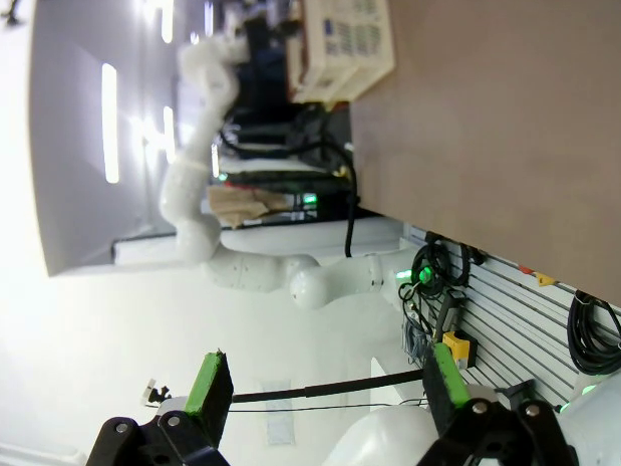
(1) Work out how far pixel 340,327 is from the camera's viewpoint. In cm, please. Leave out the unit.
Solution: 188.9
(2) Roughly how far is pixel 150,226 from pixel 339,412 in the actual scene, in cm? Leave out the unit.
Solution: 214.4
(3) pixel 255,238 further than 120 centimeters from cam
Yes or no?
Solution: Yes
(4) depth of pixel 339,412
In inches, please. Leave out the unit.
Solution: 76.2
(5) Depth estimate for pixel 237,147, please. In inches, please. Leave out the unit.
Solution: 70.1
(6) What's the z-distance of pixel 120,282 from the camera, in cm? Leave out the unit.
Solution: 182.4
